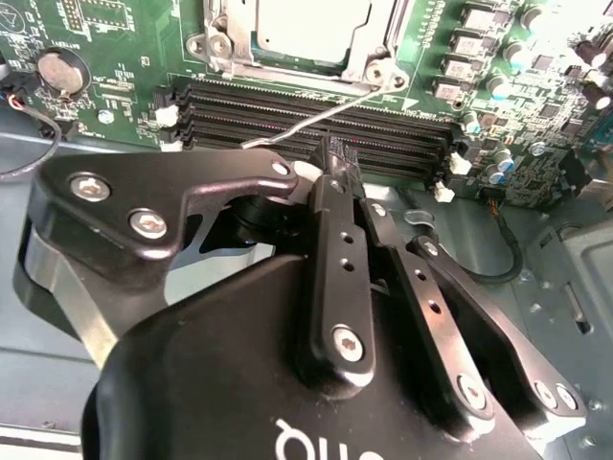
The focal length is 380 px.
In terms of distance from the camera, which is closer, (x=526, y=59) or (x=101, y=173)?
(x=101, y=173)

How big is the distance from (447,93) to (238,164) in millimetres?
116

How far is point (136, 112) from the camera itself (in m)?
0.203

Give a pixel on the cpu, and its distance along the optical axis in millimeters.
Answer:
(311, 23), 155 millimeters

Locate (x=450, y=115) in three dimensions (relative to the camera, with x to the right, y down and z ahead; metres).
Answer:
(0.073, -0.057, 0.190)

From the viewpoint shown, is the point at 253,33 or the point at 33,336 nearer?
the point at 33,336

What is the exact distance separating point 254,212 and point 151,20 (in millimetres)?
114

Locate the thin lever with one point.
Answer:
(315, 117)

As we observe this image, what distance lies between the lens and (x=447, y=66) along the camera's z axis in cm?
16.5

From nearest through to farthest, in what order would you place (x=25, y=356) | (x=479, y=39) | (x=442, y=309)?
(x=442, y=309) < (x=25, y=356) < (x=479, y=39)

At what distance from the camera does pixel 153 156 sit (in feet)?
0.302

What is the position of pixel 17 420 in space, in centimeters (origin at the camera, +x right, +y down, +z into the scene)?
(-9.2, 6.1, 12.0)

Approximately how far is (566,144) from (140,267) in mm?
216

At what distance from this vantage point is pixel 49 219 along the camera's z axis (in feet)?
0.229

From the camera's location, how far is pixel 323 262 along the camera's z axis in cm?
8.6

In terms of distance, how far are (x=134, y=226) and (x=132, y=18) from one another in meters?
0.139

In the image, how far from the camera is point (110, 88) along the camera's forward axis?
193 millimetres

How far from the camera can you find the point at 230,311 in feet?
0.231

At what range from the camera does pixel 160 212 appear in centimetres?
7.8
